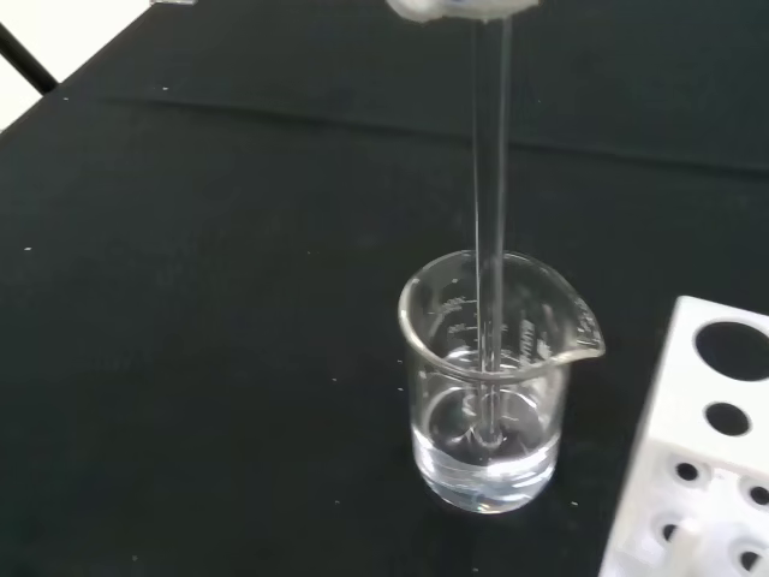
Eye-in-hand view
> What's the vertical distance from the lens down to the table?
It's 29.8 cm up.
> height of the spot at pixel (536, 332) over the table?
It's 6.3 cm up.
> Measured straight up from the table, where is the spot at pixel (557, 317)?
Its height is 8.0 cm.
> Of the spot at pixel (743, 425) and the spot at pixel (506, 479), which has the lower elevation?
It's the spot at pixel (506, 479).
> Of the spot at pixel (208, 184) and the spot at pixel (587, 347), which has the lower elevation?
It's the spot at pixel (208, 184).
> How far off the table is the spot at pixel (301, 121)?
It's 0.0 cm up.
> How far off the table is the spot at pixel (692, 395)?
It's 8.5 cm up.
